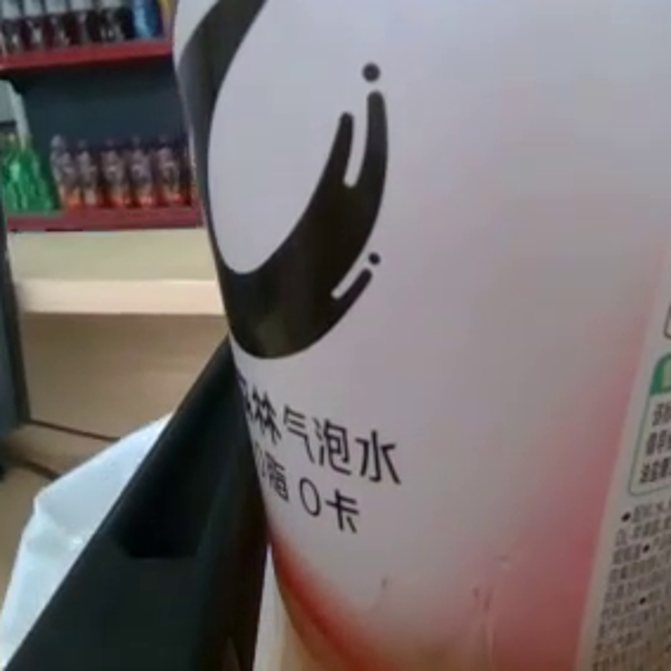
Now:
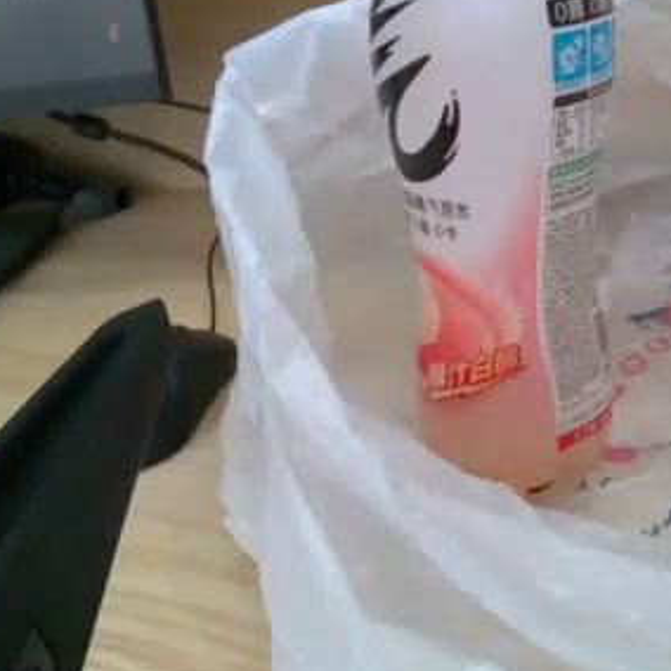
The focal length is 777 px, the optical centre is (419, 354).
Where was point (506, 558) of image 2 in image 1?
out of view
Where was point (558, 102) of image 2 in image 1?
moved
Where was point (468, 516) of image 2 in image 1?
out of view
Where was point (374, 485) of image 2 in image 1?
out of view
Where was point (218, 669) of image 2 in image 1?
out of view
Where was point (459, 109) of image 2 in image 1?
moved
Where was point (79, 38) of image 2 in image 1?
out of view
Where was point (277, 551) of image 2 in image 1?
out of view
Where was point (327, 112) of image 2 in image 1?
hidden
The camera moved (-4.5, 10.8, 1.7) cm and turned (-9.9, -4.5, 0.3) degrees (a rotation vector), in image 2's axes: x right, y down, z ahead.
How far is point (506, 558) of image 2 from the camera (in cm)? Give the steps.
In image 1: out of view, so can't triangulate
Depth by eye ≈ 18.6 cm
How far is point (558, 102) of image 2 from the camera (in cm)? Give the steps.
In image 1: it moved, so can't triangulate
Depth by eye ≈ 19.3 cm
